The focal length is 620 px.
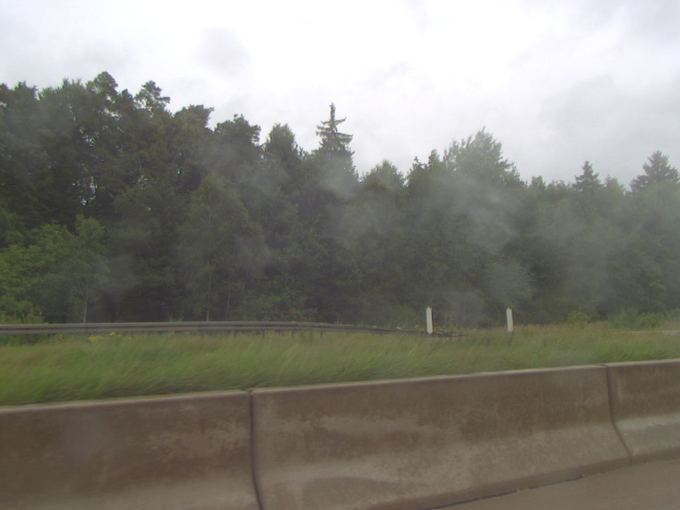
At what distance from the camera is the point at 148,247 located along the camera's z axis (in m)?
49.3

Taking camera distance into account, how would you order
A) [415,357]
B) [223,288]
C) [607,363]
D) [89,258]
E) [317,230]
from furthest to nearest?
1. [317,230]
2. [223,288]
3. [89,258]
4. [607,363]
5. [415,357]

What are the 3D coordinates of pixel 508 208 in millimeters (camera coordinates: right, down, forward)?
(17307, -4553, 65953)

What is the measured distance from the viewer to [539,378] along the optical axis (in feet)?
17.0

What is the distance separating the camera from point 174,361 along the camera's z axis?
3.96 m

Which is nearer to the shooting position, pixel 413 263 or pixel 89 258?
pixel 89 258

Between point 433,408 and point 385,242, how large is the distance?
5338 cm

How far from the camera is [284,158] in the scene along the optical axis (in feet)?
190

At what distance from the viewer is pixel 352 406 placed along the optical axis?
4.12 meters

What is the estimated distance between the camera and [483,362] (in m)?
5.31

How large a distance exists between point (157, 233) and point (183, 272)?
159 inches

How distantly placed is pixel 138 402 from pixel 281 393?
2.98ft

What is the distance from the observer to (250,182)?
51409mm

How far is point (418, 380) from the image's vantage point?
14.8 ft

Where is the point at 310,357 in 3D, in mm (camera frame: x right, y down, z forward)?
(-217, 708, 4446)

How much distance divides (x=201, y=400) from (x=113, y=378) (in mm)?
524

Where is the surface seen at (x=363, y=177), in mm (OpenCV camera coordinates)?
(2123, -7022, 59011)

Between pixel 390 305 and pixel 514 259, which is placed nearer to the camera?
pixel 390 305

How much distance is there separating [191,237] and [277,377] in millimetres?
45640

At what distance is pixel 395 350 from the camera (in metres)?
4.90

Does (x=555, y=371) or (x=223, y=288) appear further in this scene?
(x=223, y=288)

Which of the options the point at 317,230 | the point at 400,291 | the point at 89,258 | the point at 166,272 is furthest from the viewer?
the point at 400,291

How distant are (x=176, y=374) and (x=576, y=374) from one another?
349 cm
